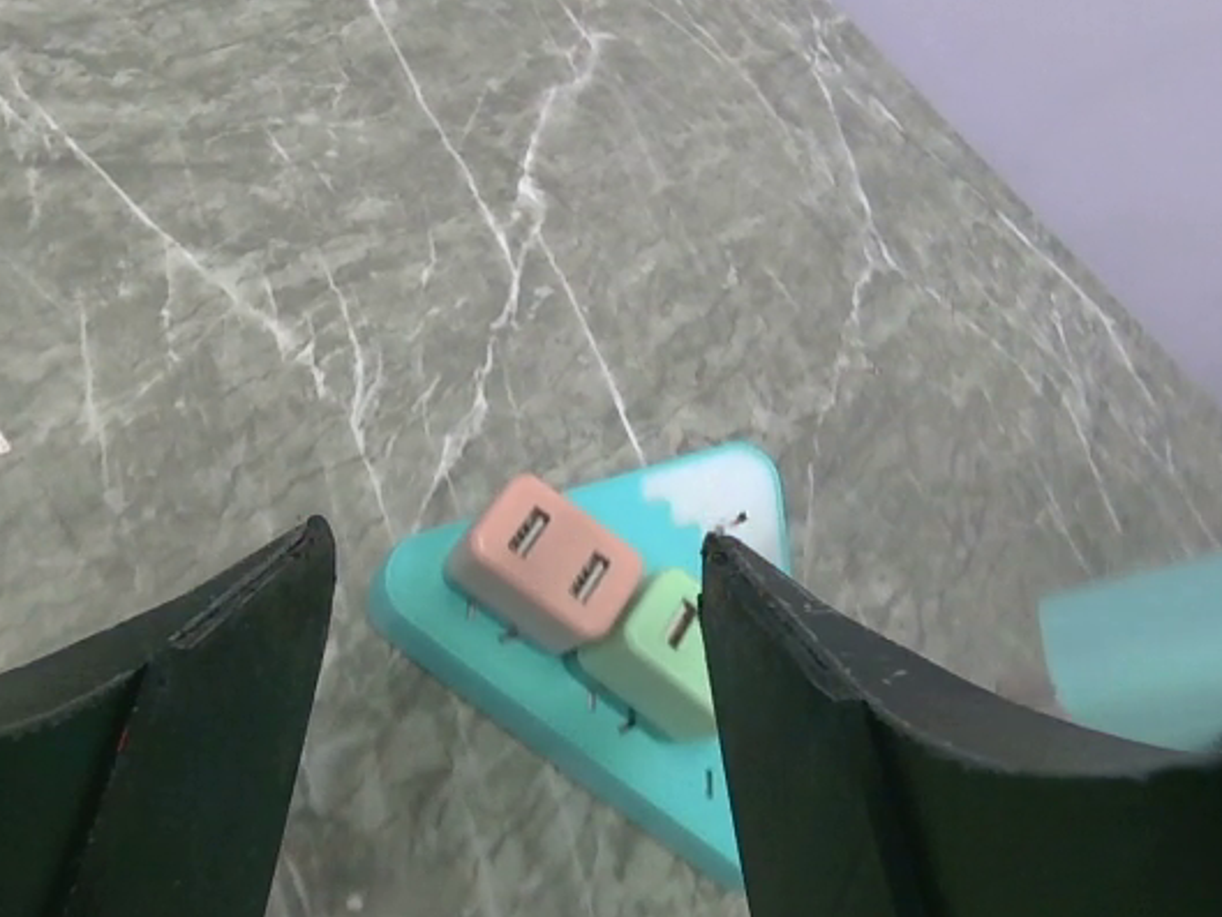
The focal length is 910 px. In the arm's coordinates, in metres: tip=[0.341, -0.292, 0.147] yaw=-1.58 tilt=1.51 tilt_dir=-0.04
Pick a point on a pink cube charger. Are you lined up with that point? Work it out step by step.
Pink cube charger: pixel (537, 562)
Where the gripper would land if lowered straight down: (340, 757)
Offset right in the picture ≈ 0.025 m
Offset up in the picture ≈ 0.028 m
Picture right, in the arm's axes = (cos(yaw), sin(yaw)) = (cos(-1.58), sin(-1.58)) = (-0.009, -1.000)
Picture up, in the arm's axes = (-sin(yaw), cos(yaw)) = (1.000, -0.009)
Move = offset right · picture right + offset up · picture up = 0.025 · (-0.009, -1.000) + 0.028 · (1.000, -0.009) = (0.028, -0.025) m
New position = tip + move = (0.341, -0.292) + (0.028, -0.025) = (0.369, -0.317) m
Distance to move = √(0.028² + (-0.025)²) = 0.038 m
Lined up (within 0.02 m)? 0.038 ≥ 0.02, so no
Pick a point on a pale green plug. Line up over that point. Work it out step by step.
Pale green plug: pixel (650, 666)
Where the gripper would land if lowered straight down: (340, 757)
Offset right in the picture ≈ 0.056 m
Offset up in the picture ≈ 0.010 m
Picture right, in the arm's axes = (cos(yaw), sin(yaw)) = (cos(-1.58), sin(-1.58)) = (-0.009, -1.000)
Picture up, in the arm's axes = (-sin(yaw), cos(yaw)) = (1.000, -0.009)
Move = offset right · picture right + offset up · picture up = 0.056 · (-0.009, -1.000) + 0.010 · (1.000, -0.009) = (0.009, -0.056) m
New position = tip + move = (0.341, -0.292) + (0.009, -0.056) = (0.350, -0.348) m
Distance to move = √(0.009² + (-0.056)²) = 0.057 m
Already lined up (within 0.02 m)? 0.057 ≥ 0.02, so no
